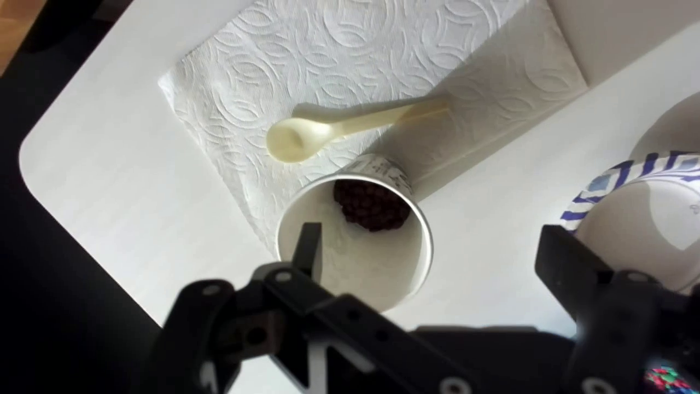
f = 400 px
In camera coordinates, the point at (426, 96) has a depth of 302 millimetres.
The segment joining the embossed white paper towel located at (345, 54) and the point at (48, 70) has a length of 270 millimetres.
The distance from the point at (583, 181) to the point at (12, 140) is 520 millimetres.
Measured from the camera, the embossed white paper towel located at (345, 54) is 303 millimetres away.
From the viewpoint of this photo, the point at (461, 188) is 320 millimetres away.
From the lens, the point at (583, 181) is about 302 millimetres away.
